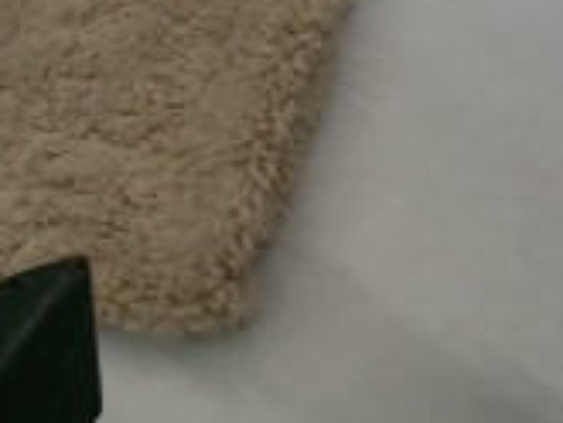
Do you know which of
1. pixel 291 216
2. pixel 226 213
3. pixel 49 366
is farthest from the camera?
pixel 291 216

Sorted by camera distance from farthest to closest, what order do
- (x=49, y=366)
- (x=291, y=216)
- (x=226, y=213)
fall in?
(x=291, y=216) → (x=226, y=213) → (x=49, y=366)

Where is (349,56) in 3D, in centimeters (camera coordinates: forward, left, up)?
(19.1, -1.8, 3.9)

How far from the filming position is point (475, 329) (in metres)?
0.141

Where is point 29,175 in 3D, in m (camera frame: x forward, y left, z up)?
(0.167, 0.056, 0.008)

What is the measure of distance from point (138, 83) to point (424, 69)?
0.069 m

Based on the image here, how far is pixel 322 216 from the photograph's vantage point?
6.49 inches

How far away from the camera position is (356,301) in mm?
150

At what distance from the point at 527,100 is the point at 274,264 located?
2.73 inches

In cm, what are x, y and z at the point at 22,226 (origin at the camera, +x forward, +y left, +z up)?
(15.9, 5.5, -0.3)

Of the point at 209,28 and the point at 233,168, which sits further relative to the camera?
the point at 209,28

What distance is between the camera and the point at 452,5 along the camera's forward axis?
194 mm

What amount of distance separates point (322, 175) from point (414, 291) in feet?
0.123

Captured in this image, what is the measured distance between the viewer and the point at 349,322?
0.486ft

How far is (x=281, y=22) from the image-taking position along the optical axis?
0.565ft

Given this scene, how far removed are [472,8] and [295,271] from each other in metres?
0.086

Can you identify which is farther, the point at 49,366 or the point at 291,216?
the point at 291,216

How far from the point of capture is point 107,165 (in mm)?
165

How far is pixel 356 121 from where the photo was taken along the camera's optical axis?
0.585 ft

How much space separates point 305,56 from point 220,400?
77 mm

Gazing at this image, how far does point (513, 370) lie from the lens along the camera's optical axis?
0.441 ft

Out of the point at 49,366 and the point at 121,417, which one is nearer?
the point at 49,366
